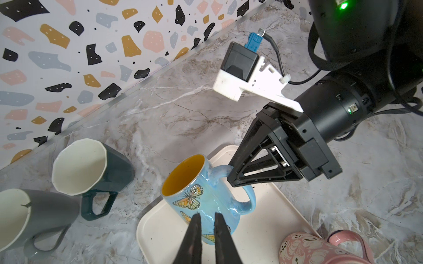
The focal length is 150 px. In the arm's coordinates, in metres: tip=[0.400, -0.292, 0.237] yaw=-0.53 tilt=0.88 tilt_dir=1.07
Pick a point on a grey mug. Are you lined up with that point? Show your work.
Grey mug: pixel (34, 219)
Where the gripper would land if lowered vertically: (211, 216)
Error right in the picture ≈ -0.267 m
Error up in the picture ≈ -0.001 m
Picture right, in the arm's axes = (cos(yaw), sin(yaw)) = (cos(-0.53), sin(-0.53)) = (0.863, -0.506)
Picture up, in the arm's axes = (-sin(yaw), cos(yaw)) = (0.506, 0.863)
Move = error right * picture right + error up * picture up = -0.267 * (0.863, -0.506) + (-0.001) * (0.506, 0.863) = (-0.231, 0.134) m
Goal = tip + move = (0.400, -0.292) + (-0.231, 0.134) = (0.169, -0.158) m
Length of the move = sqrt((-0.231)^2 + 0.134^2) = 0.267 m
Lined up (within 0.02 m)? 0.267 >= 0.02, so no
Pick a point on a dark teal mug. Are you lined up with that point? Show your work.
Dark teal mug: pixel (91, 169)
Where the gripper would land if lowered vertically: (211, 216)
Error right in the picture ≈ -0.230 m
Error up in the picture ≈ 0.078 m
Picture right, in the arm's axes = (cos(yaw), sin(yaw)) = (cos(-0.53), sin(-0.53)) = (0.863, -0.506)
Picture up, in the arm's axes = (-sin(yaw), cos(yaw)) = (0.506, 0.863)
Move = error right * picture right + error up * picture up = -0.230 * (0.863, -0.506) + 0.078 * (0.506, 0.863) = (-0.159, 0.184) m
Goal = tip + move = (0.400, -0.292) + (-0.159, 0.184) = (0.241, -0.108) m
Length of the move = sqrt((-0.159)^2 + 0.184^2) = 0.243 m
Lined up (within 0.02 m)? 0.243 >= 0.02, so no
